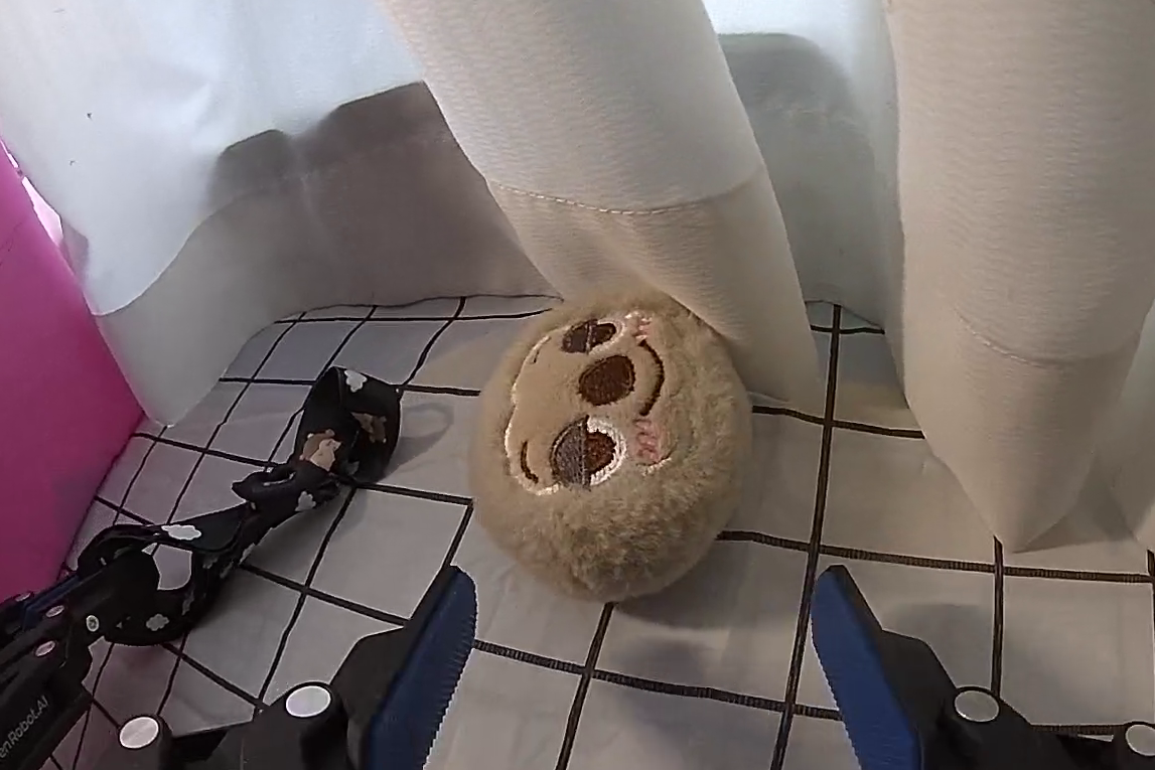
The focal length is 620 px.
- Exceeds 3 centimeters in width: the soft plush charm? (Y/N)
= Y
- From where this photo was taken, how far away is the soft plush charm in cm? Number only.
= 13.3
